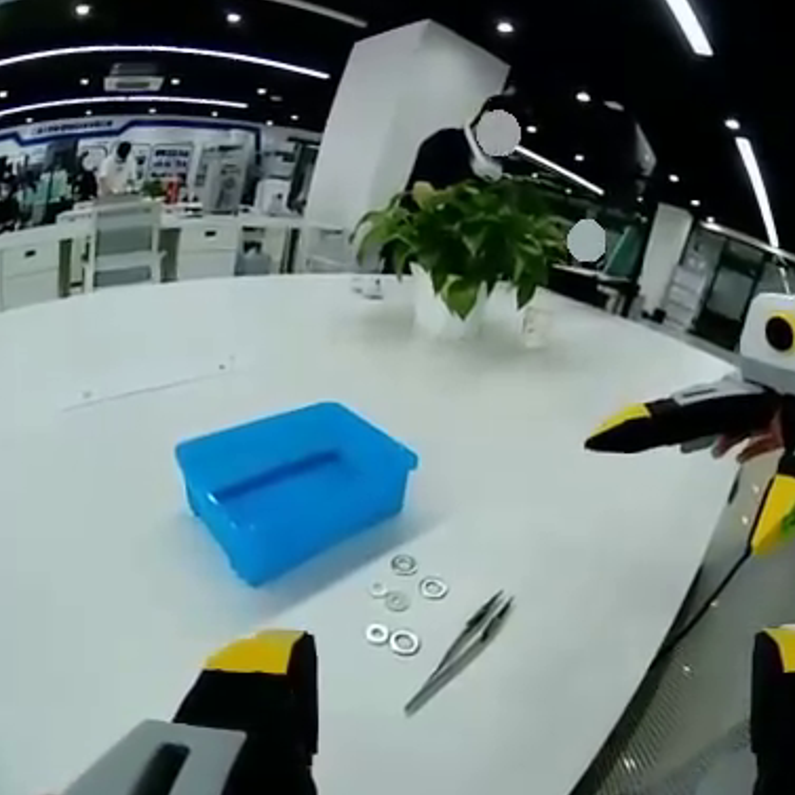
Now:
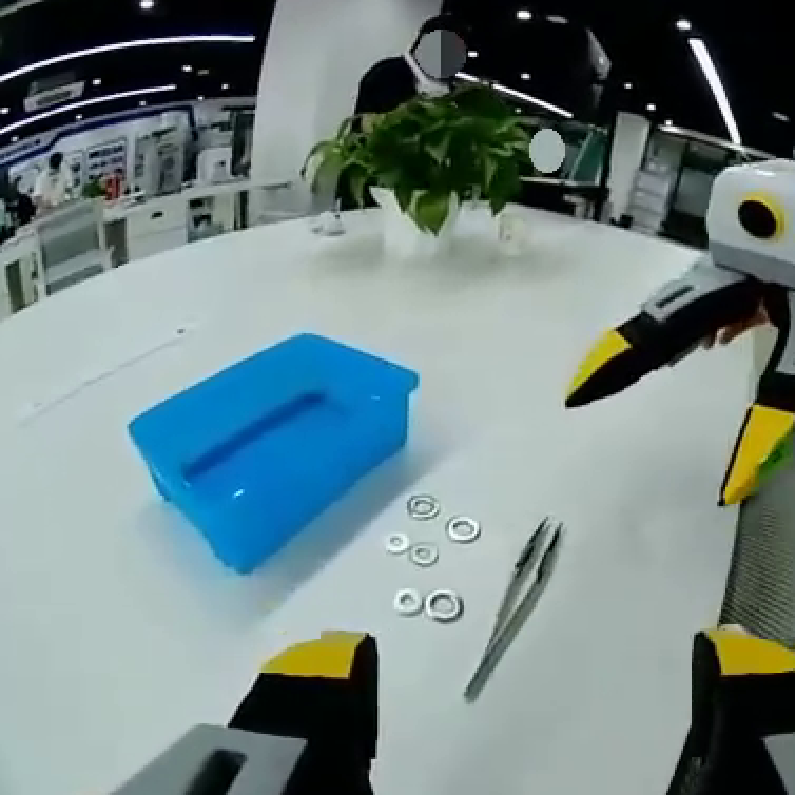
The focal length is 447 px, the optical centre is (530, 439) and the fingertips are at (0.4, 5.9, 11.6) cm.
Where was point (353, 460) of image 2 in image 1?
[355, 515]
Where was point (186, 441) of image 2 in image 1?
[221, 471]
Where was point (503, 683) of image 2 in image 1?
[440, 710]
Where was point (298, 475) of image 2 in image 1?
[310, 520]
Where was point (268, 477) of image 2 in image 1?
[285, 514]
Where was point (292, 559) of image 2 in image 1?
[294, 584]
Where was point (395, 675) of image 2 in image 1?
[356, 686]
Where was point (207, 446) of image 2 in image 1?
[238, 477]
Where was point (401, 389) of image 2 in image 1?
[404, 466]
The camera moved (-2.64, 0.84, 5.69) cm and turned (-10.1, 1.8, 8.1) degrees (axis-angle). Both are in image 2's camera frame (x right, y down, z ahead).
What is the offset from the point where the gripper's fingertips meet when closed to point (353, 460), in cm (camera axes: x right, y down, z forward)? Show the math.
In image 1: (355, 515)
Lens distortion: small
Corrected for the turn = (355, 515) rotated by (10.1, -1.8, -8.1) degrees = (349, 461)
Parallax in x = 349 - 353 = -4 px, too small to triangulate
Depth: about 25.0 cm
Right of the camera: about -10.5 cm
Down from the camera: about 1.2 cm
Offset = (right, down, depth) - fingertips = (-10.5, 1.2, 25.0) - (0.4, 5.9, 11.6) = (-10.9, -4.7, 13.4) cm
Is that point where the fingertips would close? no
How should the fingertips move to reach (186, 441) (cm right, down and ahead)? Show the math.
In image 1: (221, 471)
Lens distortion: too large to triangulate
Depth: about 23.0 cm
Right of the camera: about -22.7 cm
Down from the camera: about 0.1 cm
Offset = (right, down, depth) - fingertips = (-22.7, 0.1, 23.0) - (0.4, 5.9, 11.6) = (-23.1, -5.8, 11.4) cm
Is that point where the fingertips would close? no
